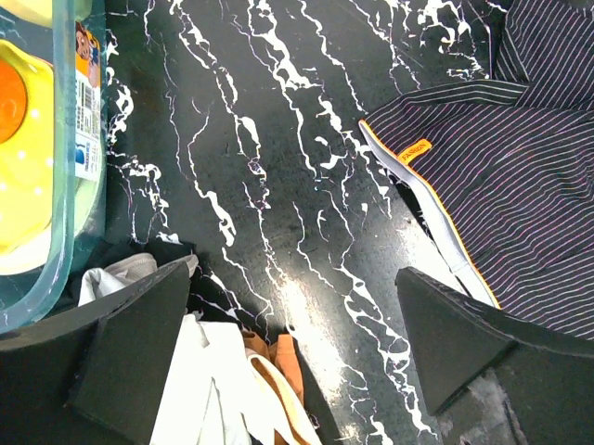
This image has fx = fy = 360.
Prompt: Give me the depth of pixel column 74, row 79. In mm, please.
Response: The depth is 264 mm.

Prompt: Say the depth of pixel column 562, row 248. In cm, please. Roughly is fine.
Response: Estimated at 28 cm.

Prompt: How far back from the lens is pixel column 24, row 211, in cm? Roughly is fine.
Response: 33 cm from the camera.

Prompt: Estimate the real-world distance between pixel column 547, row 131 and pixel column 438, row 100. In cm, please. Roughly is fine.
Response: About 9 cm, straight-line.

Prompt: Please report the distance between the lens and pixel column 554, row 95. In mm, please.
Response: I'd say 283 mm.

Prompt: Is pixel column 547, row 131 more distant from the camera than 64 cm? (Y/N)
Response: N

